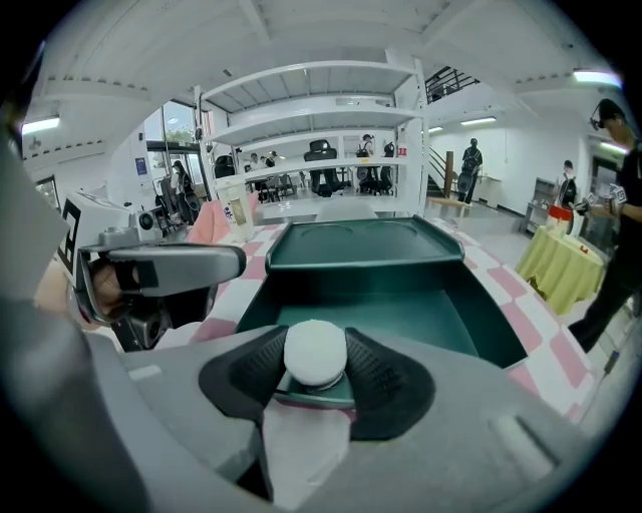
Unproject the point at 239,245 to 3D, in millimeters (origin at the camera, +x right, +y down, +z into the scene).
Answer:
(-235, -21, 417)

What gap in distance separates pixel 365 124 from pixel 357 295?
1.84 m

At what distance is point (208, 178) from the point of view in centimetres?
111.6

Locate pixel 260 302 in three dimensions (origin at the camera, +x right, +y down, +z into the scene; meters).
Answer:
(-0.062, 0.052, 0.150)

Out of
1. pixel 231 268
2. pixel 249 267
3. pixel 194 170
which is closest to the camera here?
pixel 231 268

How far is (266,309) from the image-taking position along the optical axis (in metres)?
0.16

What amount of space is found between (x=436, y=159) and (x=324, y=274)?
17.562 feet

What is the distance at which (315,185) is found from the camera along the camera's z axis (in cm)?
227.2

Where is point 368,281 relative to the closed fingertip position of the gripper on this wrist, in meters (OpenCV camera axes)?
(0.068, -0.019, 0.071)

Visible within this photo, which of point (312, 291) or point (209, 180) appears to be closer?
point (312, 291)

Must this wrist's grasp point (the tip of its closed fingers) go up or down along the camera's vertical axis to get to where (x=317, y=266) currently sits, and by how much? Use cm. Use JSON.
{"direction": "up", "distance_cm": 3.9}

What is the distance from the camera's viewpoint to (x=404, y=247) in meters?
0.18

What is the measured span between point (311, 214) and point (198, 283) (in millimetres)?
1260

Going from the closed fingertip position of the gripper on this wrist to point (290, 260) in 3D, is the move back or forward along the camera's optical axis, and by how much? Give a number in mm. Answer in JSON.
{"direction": "forward", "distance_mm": 72}

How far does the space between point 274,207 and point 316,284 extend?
5.228 feet

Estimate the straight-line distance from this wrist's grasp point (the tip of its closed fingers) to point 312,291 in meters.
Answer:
0.09

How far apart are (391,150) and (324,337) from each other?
2974mm

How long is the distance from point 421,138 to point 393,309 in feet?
6.55

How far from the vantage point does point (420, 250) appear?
0.552 ft

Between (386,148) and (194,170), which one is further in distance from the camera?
(194,170)

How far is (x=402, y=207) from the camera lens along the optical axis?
131.2 centimetres

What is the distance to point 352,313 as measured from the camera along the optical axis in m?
0.18

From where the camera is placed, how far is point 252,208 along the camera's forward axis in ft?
3.71

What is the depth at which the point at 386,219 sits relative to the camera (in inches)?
10.48

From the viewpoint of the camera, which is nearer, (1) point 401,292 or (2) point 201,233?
(1) point 401,292

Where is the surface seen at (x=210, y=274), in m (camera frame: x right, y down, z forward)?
(-0.078, 0.015, 0.095)

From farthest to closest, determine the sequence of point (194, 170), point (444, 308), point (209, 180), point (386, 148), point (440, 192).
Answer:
point (194, 170)
point (440, 192)
point (386, 148)
point (209, 180)
point (444, 308)
